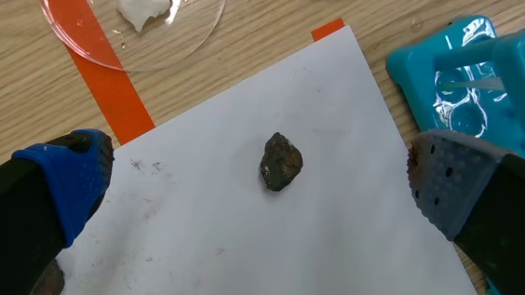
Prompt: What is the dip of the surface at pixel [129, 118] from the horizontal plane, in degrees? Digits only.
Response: 0

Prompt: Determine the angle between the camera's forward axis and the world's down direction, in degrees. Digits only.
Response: 13

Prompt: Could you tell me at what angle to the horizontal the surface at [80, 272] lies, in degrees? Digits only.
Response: 0

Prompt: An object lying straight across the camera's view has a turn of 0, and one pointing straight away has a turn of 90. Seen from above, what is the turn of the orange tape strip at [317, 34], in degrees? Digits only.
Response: 27

